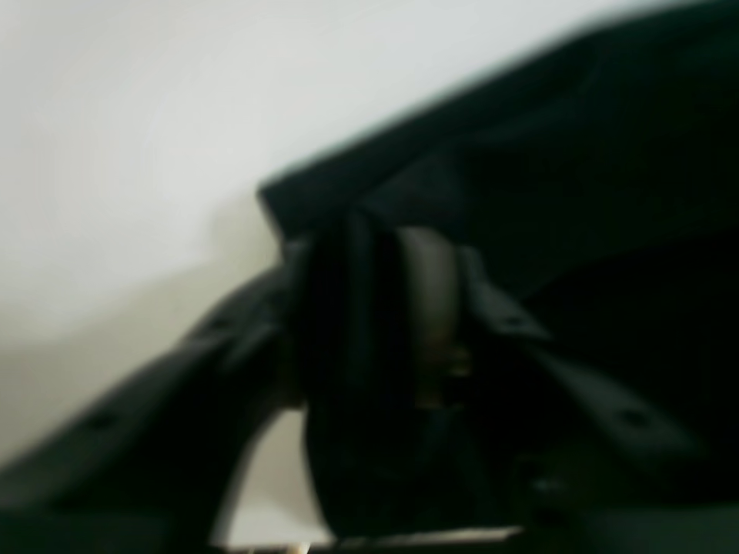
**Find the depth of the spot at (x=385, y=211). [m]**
0.137 meters

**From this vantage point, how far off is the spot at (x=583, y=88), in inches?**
4.8 inches

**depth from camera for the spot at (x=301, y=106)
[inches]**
6.3 inches

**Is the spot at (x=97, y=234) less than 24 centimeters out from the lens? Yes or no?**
Yes

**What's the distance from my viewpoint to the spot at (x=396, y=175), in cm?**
13.6 centimeters

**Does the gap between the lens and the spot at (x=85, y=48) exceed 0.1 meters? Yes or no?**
Yes

